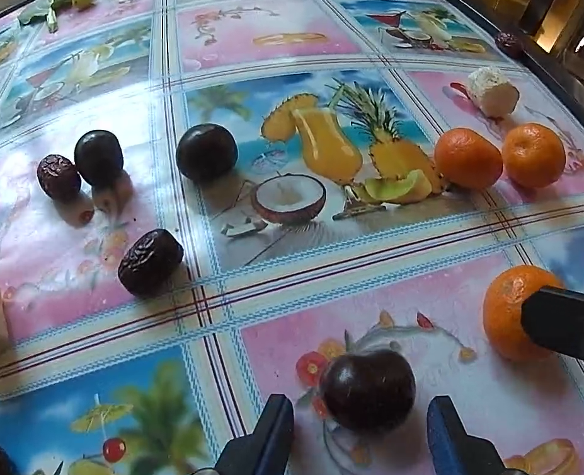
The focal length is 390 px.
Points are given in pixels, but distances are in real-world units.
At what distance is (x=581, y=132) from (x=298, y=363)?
276 millimetres

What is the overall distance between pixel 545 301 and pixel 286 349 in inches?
3.43

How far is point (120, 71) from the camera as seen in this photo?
234mm

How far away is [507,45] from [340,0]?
0.157 meters

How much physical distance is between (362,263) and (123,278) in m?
0.092

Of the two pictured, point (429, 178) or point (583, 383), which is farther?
point (429, 178)

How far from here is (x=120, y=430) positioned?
0.372 ft

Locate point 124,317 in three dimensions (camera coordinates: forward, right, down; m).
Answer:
(0.137, -0.065, 0.028)

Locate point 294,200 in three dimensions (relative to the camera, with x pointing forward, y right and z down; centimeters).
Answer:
(17.1, 0.1, -1.6)

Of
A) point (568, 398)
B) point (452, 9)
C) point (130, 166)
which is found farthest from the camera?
point (452, 9)

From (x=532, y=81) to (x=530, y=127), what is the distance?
147 millimetres

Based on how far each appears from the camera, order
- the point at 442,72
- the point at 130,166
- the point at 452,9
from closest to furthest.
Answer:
the point at 130,166
the point at 442,72
the point at 452,9

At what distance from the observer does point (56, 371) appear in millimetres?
123

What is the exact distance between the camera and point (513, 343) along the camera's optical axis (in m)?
0.118

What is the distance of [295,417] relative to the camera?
0.119 m

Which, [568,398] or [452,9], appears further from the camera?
[452,9]

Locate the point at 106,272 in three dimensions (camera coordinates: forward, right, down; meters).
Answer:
(0.148, -0.077, 0.011)

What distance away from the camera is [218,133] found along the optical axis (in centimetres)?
16.5

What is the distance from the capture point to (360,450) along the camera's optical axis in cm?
11.2

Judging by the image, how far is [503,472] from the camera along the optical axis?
0.062m

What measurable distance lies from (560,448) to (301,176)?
0.162 meters

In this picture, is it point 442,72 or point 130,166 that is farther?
point 442,72

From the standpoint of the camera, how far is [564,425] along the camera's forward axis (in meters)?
0.112
